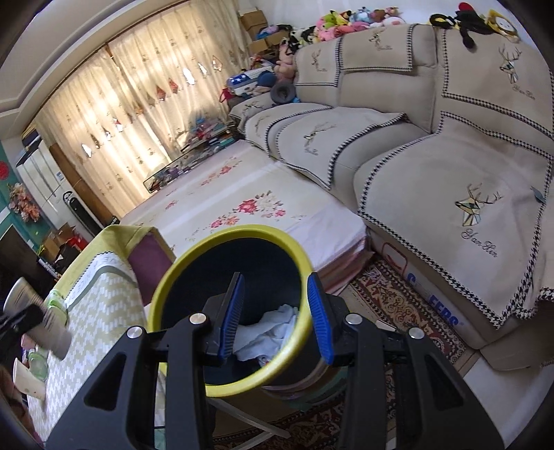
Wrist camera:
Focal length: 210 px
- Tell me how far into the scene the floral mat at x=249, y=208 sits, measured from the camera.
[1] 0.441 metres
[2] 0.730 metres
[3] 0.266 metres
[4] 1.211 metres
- 4
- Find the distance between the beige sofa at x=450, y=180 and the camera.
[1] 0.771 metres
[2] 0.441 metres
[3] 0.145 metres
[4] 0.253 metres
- 2
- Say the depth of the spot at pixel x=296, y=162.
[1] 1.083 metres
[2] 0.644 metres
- 1
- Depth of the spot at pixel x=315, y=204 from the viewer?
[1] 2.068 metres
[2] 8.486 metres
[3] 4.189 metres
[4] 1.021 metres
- 4
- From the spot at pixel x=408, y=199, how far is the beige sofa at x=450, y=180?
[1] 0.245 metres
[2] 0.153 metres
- 2
